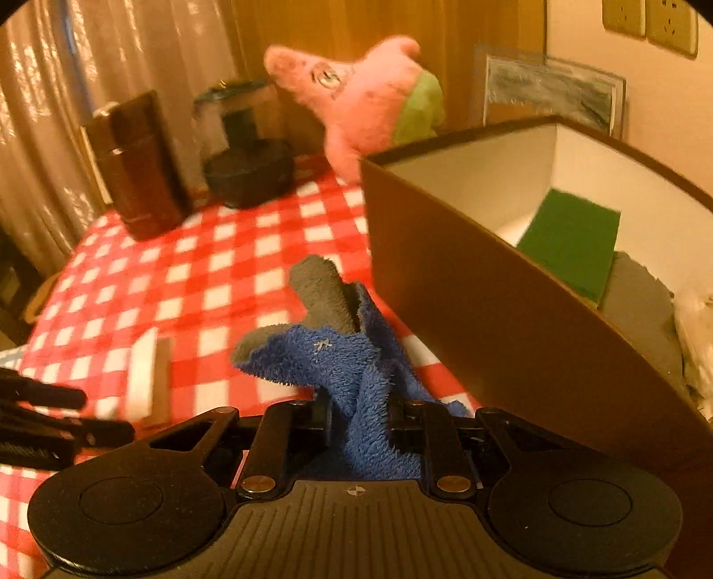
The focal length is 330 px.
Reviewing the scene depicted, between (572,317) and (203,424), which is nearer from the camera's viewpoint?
(203,424)

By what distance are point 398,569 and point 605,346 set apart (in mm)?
100

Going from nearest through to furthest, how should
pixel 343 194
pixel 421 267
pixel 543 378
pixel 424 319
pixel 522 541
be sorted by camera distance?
pixel 522 541 < pixel 543 378 < pixel 421 267 < pixel 424 319 < pixel 343 194

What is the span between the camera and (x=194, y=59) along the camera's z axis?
2.887 ft

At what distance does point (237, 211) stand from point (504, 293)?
0.36 metres

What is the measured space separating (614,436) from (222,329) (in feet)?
0.92

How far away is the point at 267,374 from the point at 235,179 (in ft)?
1.01

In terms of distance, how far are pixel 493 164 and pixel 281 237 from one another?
22.3 cm

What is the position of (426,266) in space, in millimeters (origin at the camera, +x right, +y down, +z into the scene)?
(39, -24, 182)

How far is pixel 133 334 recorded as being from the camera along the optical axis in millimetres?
275

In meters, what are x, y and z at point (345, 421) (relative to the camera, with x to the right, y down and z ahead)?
(-0.004, 0.039, 0.112)

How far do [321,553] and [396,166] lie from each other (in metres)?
0.21

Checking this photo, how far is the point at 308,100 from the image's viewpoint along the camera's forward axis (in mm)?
369

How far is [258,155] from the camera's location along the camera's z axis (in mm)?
365

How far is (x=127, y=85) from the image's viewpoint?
85.3 cm

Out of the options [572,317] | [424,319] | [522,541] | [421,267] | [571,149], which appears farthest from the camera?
[571,149]

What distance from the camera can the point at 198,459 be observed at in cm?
6.0

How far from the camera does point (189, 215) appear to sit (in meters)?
0.42

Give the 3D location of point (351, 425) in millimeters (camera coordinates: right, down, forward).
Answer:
(-1, 39, 109)

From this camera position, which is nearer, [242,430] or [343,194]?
[242,430]

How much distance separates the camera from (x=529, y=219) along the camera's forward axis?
317 millimetres

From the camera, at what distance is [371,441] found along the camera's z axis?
10.1 centimetres

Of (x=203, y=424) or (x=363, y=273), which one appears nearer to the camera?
(x=203, y=424)
